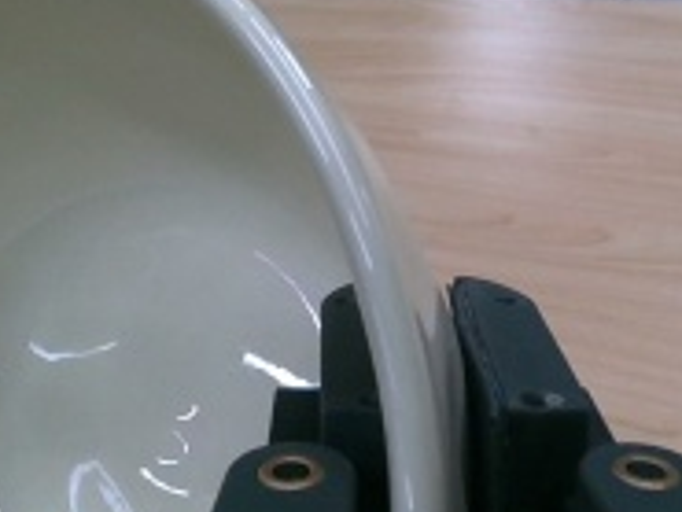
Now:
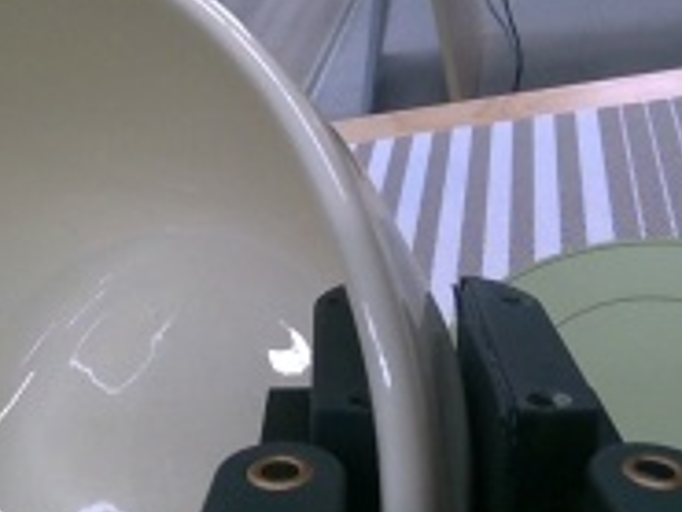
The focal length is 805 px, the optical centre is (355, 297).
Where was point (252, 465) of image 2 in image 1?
on the gripper
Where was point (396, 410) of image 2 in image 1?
moved
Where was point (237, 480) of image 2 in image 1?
on the gripper
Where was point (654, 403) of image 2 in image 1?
out of view
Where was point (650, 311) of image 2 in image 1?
out of view
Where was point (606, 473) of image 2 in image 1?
on the gripper
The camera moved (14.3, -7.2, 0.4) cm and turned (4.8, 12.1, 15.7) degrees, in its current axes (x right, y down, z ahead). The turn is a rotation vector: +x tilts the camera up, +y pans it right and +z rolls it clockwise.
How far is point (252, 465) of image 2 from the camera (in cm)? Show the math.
Same point in image 1: it moves with the camera, so can't triangulate
Depth by eye ≈ 7.2 cm
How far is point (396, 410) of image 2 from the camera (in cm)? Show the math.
Same point in image 1: it moved, so can't triangulate
Depth by eye ≈ 7.5 cm
